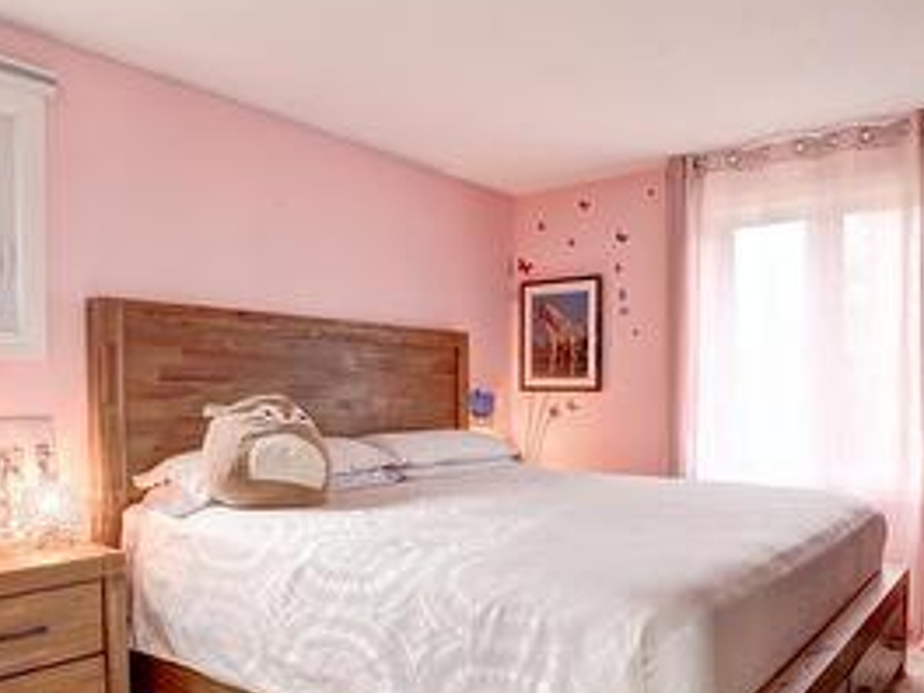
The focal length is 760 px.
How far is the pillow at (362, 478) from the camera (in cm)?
323.2
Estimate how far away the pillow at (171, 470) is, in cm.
279.6
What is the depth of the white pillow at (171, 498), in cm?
267.4
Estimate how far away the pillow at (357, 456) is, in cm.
326.2
